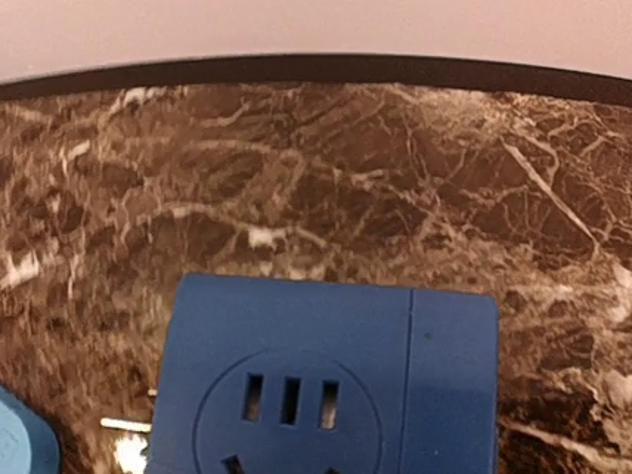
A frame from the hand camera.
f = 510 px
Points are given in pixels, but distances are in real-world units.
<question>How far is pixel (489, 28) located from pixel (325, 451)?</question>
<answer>7.2 inches.</answer>
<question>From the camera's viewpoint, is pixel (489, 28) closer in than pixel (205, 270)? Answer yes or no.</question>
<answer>No.</answer>
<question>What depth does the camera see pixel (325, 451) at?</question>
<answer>3.0 inches.</answer>
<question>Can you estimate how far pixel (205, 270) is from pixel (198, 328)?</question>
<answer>3.0 inches.</answer>
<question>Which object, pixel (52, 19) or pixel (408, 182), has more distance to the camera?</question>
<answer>Pixel (52, 19).</answer>
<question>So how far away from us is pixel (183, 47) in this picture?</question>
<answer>8.9 inches.</answer>
